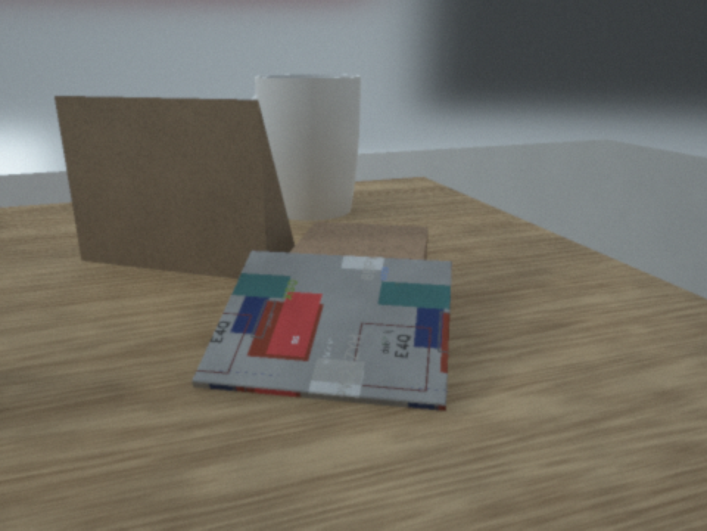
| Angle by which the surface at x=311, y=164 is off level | 85° |
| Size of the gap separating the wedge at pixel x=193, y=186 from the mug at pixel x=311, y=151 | 8.7 centimetres |
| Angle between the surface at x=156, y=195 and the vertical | 0° |
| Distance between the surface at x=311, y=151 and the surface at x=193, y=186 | 13.5 centimetres |
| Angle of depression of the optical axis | 20° |
